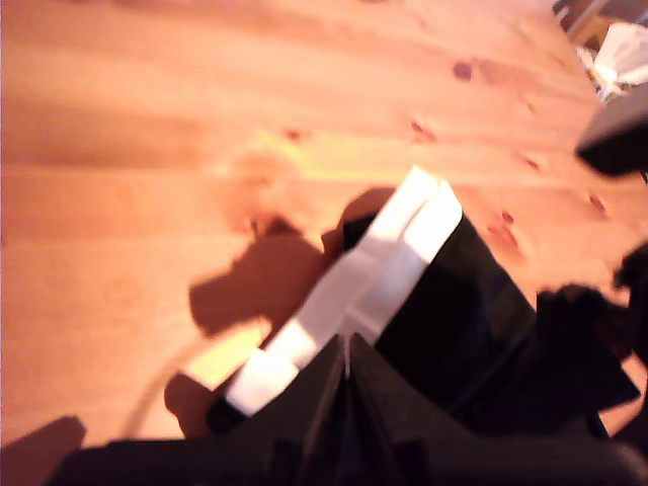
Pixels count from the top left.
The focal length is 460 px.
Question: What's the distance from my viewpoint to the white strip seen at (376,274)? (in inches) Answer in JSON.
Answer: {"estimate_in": 12.2}

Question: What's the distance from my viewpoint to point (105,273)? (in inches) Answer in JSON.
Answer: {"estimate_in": 10.7}

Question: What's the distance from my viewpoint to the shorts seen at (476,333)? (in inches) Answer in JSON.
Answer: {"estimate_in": 12.5}

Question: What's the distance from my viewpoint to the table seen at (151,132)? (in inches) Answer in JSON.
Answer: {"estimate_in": 12.8}

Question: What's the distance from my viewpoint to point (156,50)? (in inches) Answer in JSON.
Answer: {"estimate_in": 14.0}

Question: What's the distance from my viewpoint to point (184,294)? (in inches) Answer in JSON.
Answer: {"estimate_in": 11.4}

